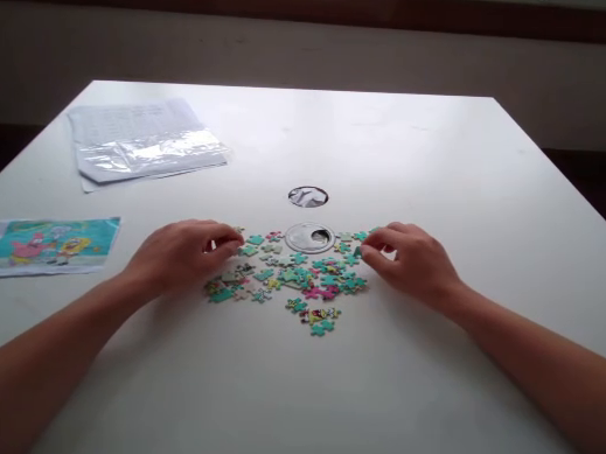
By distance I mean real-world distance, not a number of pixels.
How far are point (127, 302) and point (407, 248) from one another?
278 millimetres

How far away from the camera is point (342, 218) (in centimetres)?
51.7

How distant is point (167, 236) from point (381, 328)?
26.0 centimetres

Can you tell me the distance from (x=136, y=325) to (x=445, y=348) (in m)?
0.319

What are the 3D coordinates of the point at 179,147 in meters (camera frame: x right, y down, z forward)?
(-0.209, -0.181, 0.631)

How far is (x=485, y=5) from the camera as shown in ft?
3.878

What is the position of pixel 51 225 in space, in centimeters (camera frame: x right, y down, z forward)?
(-33.1, -0.3, 50.2)

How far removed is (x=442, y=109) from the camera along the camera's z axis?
30.54 inches

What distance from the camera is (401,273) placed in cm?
37.4

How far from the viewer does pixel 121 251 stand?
1.538 ft

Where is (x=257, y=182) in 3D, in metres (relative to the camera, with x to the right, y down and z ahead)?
(-0.070, -0.092, 0.573)

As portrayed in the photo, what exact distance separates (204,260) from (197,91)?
2.000 feet

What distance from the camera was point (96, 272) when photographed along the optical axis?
0.453m

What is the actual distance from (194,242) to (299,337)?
0.560ft

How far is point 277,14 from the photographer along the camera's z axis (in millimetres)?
1261

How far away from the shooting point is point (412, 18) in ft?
4.084

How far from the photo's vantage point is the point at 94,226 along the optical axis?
502 millimetres
